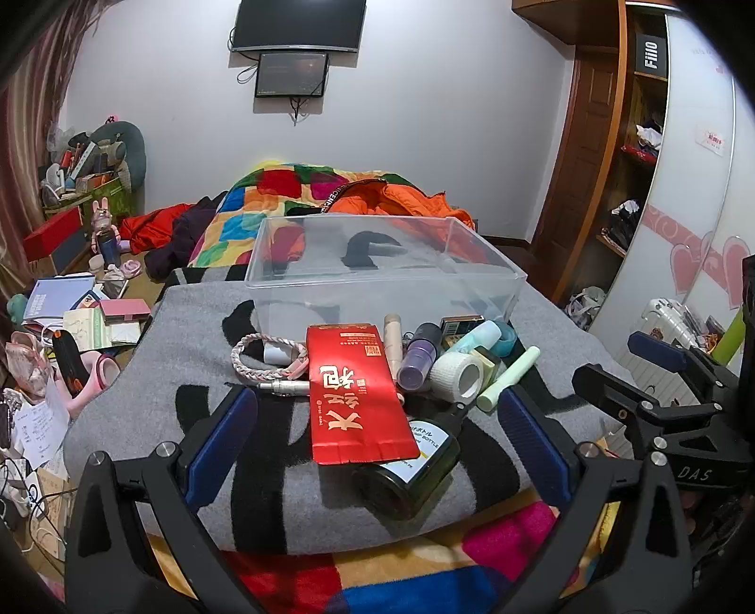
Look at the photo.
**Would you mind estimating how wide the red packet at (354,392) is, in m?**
0.054

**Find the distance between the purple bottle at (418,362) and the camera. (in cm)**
19.8

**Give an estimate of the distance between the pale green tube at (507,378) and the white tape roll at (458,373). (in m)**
0.062

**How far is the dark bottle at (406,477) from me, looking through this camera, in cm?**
11.9

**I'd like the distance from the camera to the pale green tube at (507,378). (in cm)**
22.4

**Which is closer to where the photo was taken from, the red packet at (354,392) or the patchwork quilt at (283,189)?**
red packet

